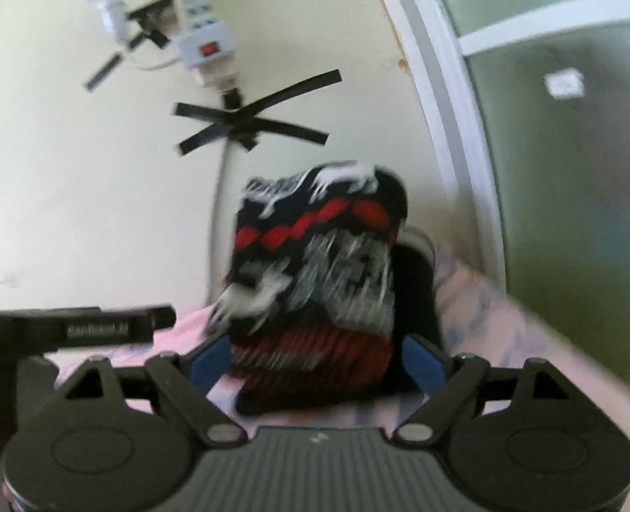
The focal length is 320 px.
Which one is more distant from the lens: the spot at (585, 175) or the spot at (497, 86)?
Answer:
spot at (497, 86)
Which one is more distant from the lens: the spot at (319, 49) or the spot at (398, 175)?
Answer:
spot at (398, 175)
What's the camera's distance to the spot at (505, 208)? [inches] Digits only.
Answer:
15.3
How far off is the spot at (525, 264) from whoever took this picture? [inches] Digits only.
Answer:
15.0
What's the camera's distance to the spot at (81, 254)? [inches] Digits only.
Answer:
16.9
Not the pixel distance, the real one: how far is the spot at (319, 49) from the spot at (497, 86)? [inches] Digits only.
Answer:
9.5
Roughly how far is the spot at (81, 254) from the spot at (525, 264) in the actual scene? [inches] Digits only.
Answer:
26.4
